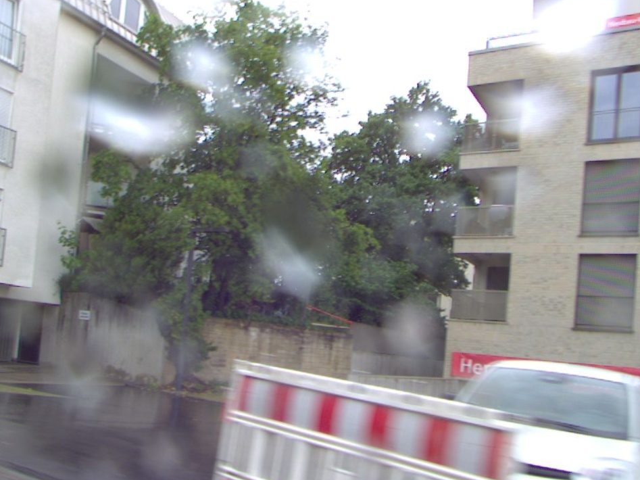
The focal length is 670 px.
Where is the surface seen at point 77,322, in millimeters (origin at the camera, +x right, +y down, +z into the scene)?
(-8019, 2604, 21191)

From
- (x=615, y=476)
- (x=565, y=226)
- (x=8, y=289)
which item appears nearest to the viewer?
(x=615, y=476)

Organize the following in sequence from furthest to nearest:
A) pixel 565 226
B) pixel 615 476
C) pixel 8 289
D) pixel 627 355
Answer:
pixel 565 226 > pixel 627 355 > pixel 8 289 > pixel 615 476

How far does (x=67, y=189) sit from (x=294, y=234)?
788cm

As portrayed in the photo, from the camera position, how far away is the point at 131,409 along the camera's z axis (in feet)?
63.9

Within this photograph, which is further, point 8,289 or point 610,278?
point 610,278

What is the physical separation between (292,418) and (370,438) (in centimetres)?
62

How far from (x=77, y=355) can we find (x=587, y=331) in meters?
16.3

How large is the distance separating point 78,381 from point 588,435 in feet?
55.2

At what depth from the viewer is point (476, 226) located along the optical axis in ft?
78.4

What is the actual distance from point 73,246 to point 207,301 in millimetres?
4893

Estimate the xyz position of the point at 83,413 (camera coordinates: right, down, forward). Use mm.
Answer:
(-7525, 5284, 20175)

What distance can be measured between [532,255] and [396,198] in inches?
525

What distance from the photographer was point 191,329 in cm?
1898

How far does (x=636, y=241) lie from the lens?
853 inches

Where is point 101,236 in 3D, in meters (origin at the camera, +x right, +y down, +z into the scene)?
(-8.36, -0.15, 24.94)

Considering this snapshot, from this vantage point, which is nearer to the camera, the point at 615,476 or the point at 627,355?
the point at 615,476

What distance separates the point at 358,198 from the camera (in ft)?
114

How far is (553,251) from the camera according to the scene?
22662 millimetres

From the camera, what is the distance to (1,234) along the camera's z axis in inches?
731

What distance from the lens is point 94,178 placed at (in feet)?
67.5

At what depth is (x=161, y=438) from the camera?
61.3 ft

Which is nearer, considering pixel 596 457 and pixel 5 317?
pixel 596 457
